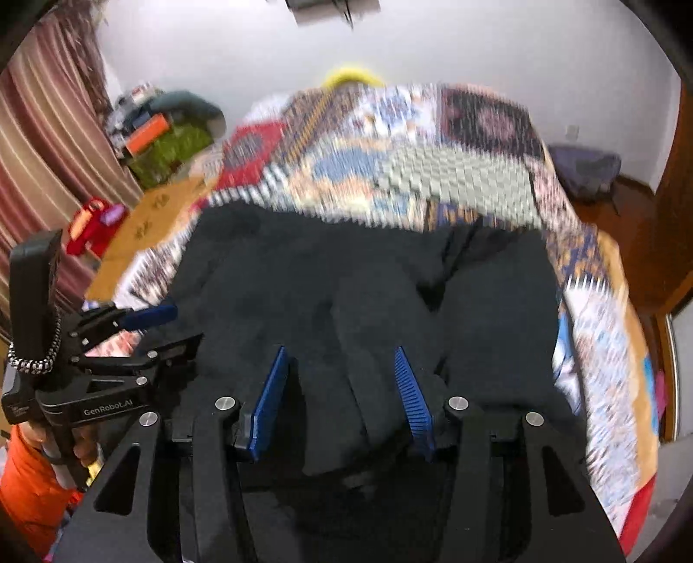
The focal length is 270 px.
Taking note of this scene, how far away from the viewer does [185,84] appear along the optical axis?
1.15 meters

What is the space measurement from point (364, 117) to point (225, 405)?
1.915 ft

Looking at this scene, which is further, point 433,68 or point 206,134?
point 206,134

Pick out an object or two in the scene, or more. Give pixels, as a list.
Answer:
- dark bag (584, 169)
- striped curtain (47, 142)
- red toy (91, 221)

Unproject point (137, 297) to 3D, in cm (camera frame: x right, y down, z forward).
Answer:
(-33.5, 1.9, 35.3)

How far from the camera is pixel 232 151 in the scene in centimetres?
55.4

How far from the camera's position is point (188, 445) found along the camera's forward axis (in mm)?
61

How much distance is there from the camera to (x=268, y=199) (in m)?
0.46

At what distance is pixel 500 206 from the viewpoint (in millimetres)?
347

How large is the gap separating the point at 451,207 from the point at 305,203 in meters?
0.21

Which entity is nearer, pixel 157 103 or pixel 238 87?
pixel 157 103

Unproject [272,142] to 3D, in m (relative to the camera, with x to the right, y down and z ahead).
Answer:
(-0.150, -0.325, 0.532)

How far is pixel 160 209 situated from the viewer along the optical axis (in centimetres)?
73.7

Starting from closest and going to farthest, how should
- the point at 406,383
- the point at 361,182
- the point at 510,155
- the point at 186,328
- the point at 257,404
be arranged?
the point at 257,404
the point at 406,383
the point at 186,328
the point at 361,182
the point at 510,155

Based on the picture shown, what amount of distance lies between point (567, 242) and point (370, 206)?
26.8cm

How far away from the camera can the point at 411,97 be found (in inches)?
19.35

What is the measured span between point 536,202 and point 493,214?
0.12 metres

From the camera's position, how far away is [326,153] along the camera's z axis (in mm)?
449
